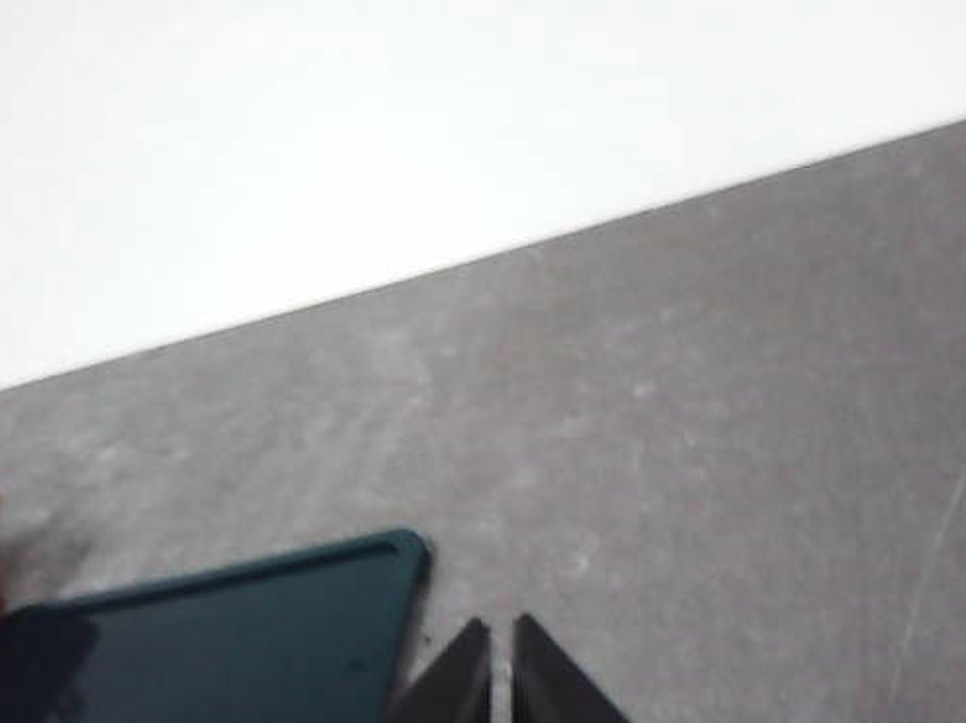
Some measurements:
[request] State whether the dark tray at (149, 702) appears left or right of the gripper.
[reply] left
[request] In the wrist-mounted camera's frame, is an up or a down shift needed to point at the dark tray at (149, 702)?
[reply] down
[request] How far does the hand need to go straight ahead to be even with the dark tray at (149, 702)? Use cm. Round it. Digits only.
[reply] 23
